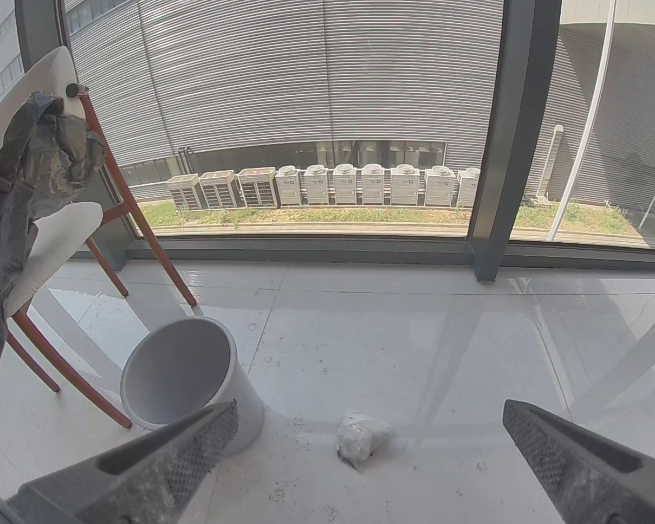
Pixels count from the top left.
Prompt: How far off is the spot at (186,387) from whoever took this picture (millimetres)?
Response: 579

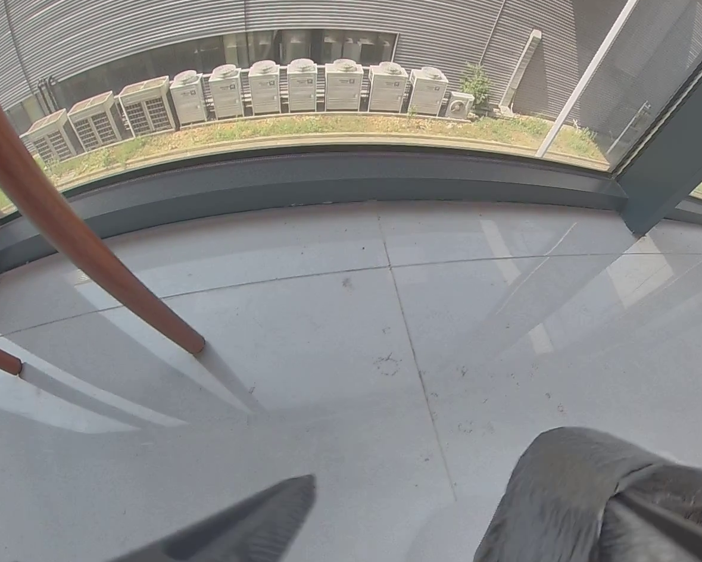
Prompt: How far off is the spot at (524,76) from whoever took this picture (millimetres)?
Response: 442

